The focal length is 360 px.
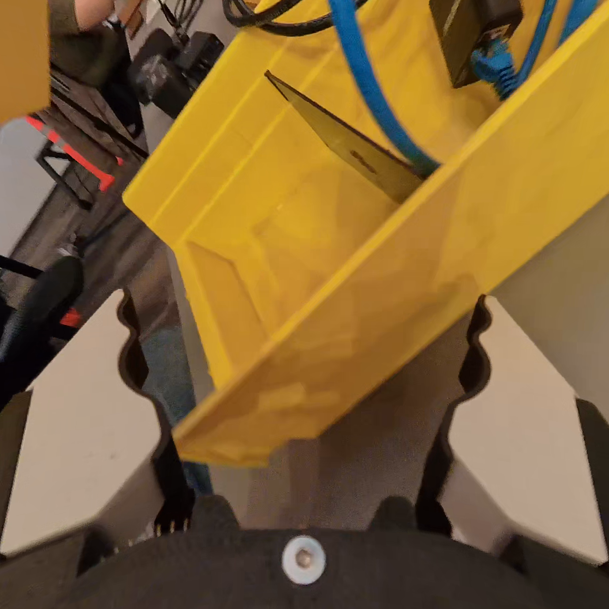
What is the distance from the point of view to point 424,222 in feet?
0.369

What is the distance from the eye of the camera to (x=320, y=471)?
7.89 inches

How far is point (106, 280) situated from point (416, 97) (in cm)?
263.3

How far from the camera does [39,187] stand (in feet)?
13.238

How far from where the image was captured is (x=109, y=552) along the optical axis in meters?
0.060

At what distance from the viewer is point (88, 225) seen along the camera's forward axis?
3.113m

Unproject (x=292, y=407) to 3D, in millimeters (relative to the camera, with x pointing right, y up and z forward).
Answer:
(-5, -48, 161)

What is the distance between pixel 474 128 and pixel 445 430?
0.199 m

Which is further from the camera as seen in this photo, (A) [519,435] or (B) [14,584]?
(A) [519,435]

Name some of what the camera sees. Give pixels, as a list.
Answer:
- blue cord (493, 64)

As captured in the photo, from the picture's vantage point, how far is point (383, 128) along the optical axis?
13.2 centimetres

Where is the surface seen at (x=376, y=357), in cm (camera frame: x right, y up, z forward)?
(3.3, -2.5, 16.2)

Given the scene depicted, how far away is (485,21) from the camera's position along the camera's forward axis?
161 mm

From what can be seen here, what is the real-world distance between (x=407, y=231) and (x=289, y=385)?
7.7cm

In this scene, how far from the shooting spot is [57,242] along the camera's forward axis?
350.6 centimetres

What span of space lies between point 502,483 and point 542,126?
10.0 cm
